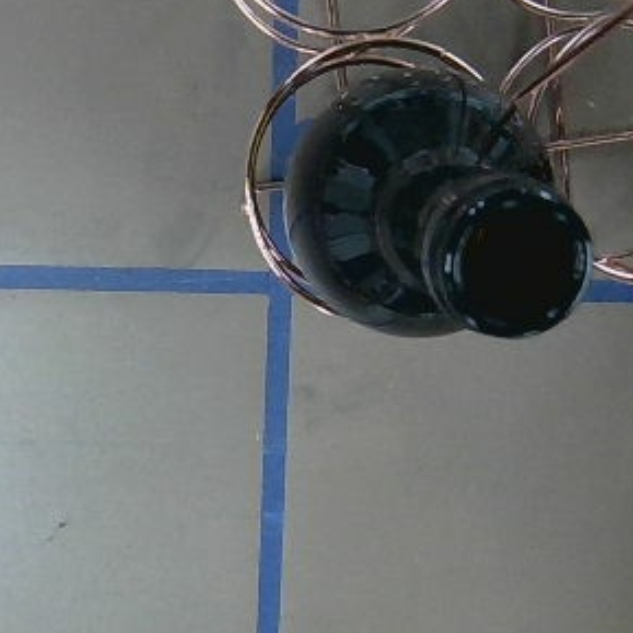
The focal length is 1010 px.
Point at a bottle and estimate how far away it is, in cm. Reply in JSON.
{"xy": [426, 220], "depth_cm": 20.1}
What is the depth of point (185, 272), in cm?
42.7
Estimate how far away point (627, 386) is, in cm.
43.9
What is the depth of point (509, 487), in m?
0.45
